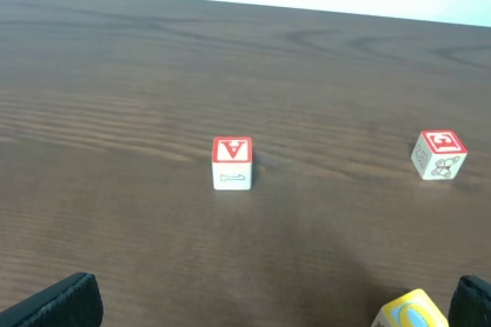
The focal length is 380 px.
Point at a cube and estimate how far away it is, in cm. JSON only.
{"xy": [231, 148], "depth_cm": 29.8}
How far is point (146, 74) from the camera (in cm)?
42.3
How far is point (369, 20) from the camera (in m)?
0.560
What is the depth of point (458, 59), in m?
0.491
